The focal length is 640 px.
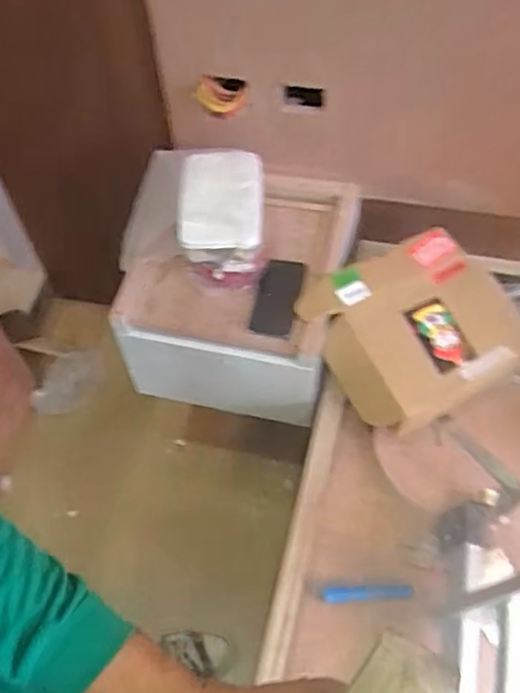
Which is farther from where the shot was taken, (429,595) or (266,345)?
(266,345)

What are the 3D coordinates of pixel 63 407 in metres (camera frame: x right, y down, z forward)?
(-0.501, 0.158, 1.598)

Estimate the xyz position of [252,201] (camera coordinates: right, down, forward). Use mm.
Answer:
(-15, -228, 1087)

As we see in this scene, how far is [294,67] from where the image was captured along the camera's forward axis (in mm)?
1154

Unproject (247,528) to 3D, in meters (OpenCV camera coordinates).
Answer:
(-0.029, 0.418, 1.424)

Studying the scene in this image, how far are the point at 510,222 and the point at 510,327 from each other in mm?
218

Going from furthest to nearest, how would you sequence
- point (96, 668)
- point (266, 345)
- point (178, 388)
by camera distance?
1. point (178, 388)
2. point (266, 345)
3. point (96, 668)

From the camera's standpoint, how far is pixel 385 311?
112.4 centimetres

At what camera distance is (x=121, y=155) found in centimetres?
160.0

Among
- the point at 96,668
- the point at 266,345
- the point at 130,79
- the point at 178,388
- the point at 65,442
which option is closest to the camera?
the point at 96,668

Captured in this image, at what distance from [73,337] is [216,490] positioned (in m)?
0.551

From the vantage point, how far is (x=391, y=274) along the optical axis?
1.155m

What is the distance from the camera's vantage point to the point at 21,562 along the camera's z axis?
36.8 cm

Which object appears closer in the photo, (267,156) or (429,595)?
(429,595)

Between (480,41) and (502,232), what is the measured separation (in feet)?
1.109

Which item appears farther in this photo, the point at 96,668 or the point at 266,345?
the point at 266,345

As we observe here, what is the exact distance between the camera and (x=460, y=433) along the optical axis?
3.739 feet

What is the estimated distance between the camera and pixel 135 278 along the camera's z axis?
1150 mm

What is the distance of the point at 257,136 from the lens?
3.995 ft

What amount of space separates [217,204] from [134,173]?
624 millimetres

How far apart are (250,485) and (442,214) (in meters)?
0.704

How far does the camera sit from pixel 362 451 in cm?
112.2

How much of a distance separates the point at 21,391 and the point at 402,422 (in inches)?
37.84
